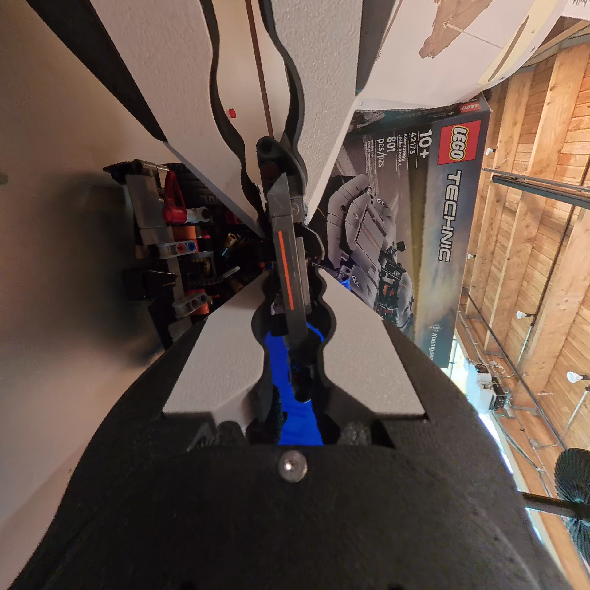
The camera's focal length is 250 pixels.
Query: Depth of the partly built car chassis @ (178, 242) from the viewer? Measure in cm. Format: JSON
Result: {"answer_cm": 13.4}
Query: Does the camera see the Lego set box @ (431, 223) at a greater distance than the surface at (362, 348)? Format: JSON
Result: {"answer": true}
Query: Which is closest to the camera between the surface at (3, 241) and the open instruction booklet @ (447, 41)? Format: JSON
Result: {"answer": "surface at (3, 241)"}
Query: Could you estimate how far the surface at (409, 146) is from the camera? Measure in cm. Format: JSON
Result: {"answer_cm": 31.0}
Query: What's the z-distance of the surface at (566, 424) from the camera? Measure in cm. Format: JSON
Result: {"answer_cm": 318.1}
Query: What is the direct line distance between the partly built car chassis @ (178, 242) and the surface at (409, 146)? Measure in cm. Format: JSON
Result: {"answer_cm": 31.4}
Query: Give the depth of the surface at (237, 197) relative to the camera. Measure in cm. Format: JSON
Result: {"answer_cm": 10.6}
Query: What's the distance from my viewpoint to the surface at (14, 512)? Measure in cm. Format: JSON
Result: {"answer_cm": 10.0}
